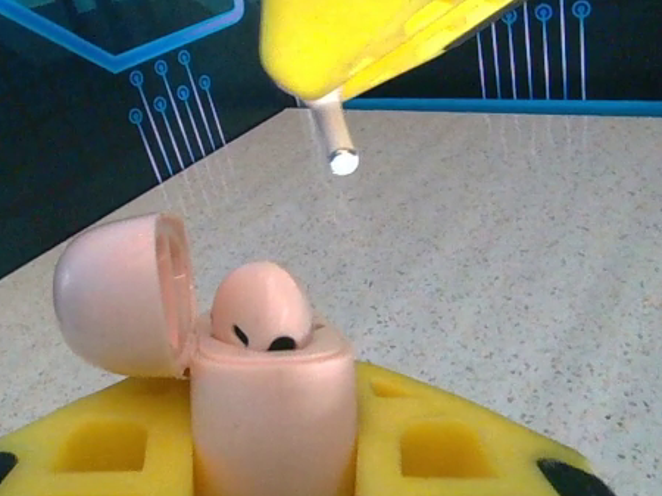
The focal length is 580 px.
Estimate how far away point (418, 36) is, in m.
0.123
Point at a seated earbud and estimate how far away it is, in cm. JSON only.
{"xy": [259, 311], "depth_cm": 6.7}
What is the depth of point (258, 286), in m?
0.069
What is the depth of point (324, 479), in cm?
6.1
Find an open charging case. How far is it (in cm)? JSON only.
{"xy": [274, 414], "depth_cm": 6.0}
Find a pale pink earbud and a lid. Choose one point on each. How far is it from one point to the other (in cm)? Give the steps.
Pale pink earbud: pixel (336, 133), depth ≈ 11.7 cm
Lid: pixel (122, 292), depth ≈ 6.3 cm
Gap in the image plane ≈ 3.7 cm
Depth gap = 11.7 - 6.3 = 5.4 cm
Straight-line distance = √(gap in the image plane² + depth gap²) = √(3.7² + 5.4²) = 6.5 cm
